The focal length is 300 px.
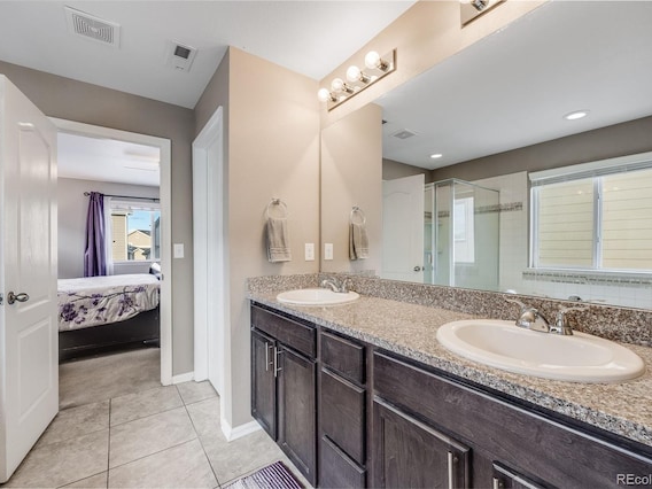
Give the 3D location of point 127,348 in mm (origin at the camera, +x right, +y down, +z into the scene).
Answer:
(-2253, 1181, 3346)

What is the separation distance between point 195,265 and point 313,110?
5.40 feet

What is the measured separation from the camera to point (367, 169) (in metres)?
1.86

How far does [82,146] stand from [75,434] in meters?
3.31

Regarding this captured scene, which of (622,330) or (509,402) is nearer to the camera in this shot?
(509,402)

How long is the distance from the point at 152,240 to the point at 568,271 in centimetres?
651

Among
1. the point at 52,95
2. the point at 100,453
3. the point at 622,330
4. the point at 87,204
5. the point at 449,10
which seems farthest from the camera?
the point at 87,204

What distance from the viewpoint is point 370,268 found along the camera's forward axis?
185 cm

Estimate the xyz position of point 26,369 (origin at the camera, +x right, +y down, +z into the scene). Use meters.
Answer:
(-1.68, 0.70, 1.64)

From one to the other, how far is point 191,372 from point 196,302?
0.62 m

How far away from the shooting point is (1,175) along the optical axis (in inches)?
56.8

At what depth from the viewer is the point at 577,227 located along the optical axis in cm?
101

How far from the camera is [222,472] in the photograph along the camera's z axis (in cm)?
153

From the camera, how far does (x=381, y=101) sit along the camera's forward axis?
1.69 meters

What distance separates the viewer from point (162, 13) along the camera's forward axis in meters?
1.54

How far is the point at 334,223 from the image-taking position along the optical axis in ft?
6.68

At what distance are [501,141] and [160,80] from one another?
2295 millimetres

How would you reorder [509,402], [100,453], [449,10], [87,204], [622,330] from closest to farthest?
[509,402]
[622,330]
[449,10]
[100,453]
[87,204]

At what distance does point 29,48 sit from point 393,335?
8.73 ft

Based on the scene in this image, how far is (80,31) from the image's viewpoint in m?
1.67

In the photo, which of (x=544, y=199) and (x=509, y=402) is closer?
(x=509, y=402)

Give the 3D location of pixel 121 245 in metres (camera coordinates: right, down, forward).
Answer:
(-3.99, 0.01, 5.73)

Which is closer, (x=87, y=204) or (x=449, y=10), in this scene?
(x=449, y=10)
